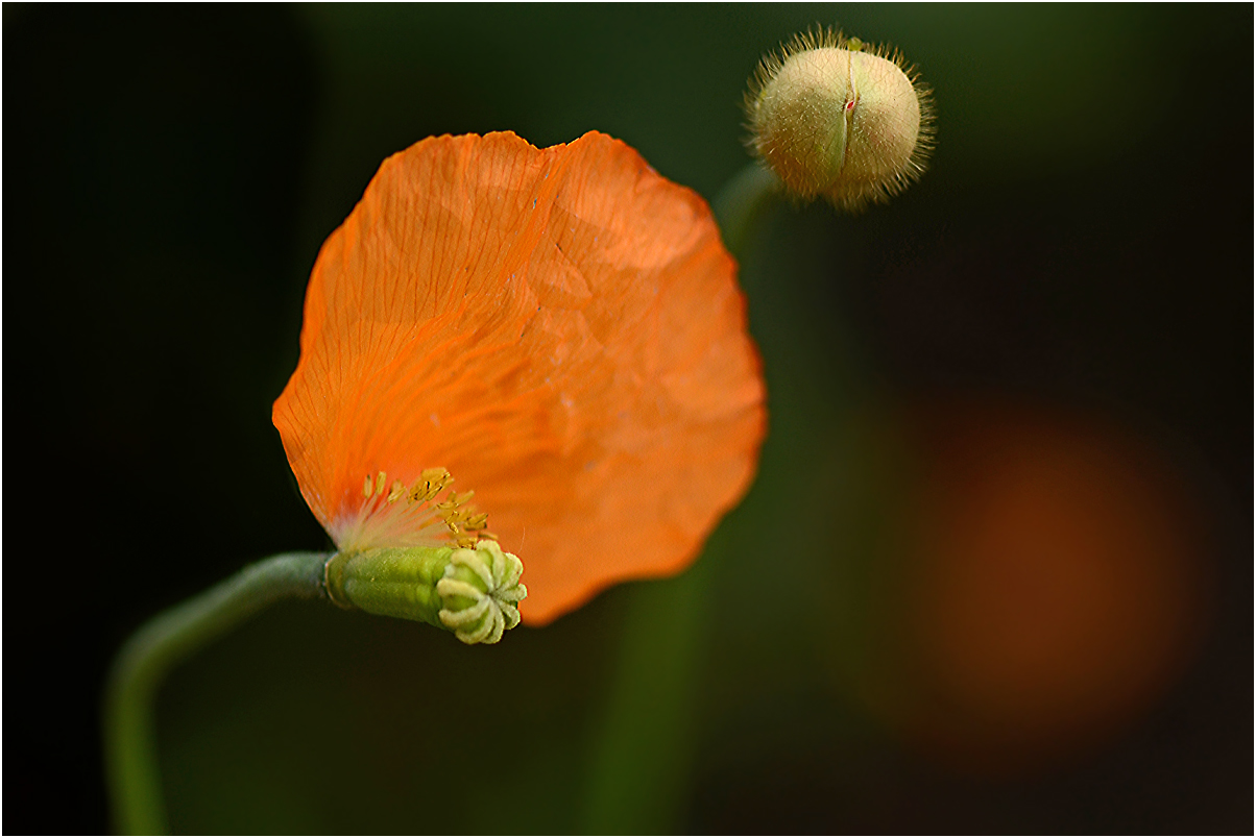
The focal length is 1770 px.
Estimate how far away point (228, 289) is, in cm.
18.8
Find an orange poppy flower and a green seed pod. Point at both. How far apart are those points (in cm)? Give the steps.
Orange poppy flower: at (527, 367), depth ~ 13.8 cm
Green seed pod: at (432, 586), depth ~ 12.5 cm
Offset across the image ~ 1.7 cm
Depth offset = 13.8 - 12.5 = 1.3 cm
Straight-line distance = sqrt(offset across the image**2 + depth offset**2) = sqrt(1.7**2 + 1.3**2) = 2.1 cm
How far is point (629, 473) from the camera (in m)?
0.150
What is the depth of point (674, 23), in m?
0.199
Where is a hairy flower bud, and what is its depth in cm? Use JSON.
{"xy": [839, 119], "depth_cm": 12.8}
